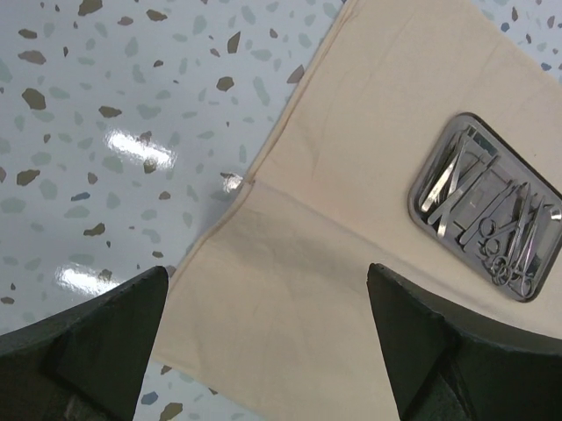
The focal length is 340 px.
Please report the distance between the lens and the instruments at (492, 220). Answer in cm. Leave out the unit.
44.5
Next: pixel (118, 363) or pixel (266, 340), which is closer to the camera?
pixel (118, 363)
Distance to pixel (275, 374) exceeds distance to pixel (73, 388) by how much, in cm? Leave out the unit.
28.5
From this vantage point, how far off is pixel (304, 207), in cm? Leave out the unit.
37.6
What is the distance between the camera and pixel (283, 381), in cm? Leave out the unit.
36.8
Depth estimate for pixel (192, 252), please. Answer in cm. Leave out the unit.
34.3
